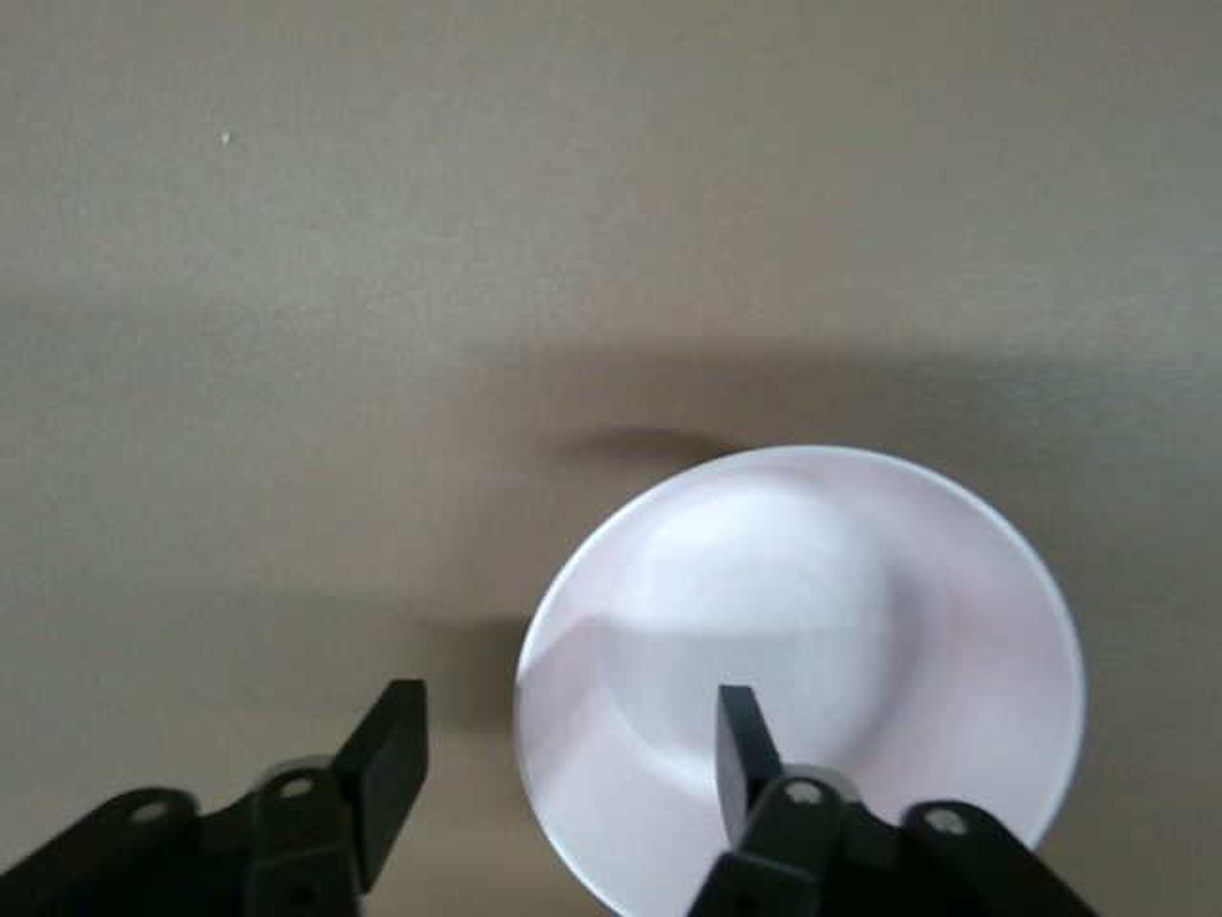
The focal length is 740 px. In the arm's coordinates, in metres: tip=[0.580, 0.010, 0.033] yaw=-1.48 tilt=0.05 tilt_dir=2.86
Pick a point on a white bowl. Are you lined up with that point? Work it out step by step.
White bowl: at (837, 581)
Going straight down, the gripper lands at: (578, 696)
Error right in the picture ≈ 0.069 m
Error up in the picture ≈ 0.027 m
Picture right, in the arm's axes = (cos(yaw), sin(yaw)) = (cos(-1.48), sin(-1.48)) = (0.091, -0.996)
Picture up, in the arm's axes = (-sin(yaw), cos(yaw)) = (0.996, 0.091)
Move = error right · picture right + error up · picture up = 0.069 · (0.091, -0.996) + 0.027 · (0.996, 0.091) = (0.033, -0.066) m
Target = tip + move = (0.580, 0.010) + (0.033, -0.066) = (0.613, -0.056) m
Length of the move = √(0.033² + (-0.066)²) = 0.074 m
Lined up (within 0.02 m)? 0.074 ≥ 0.02, so no
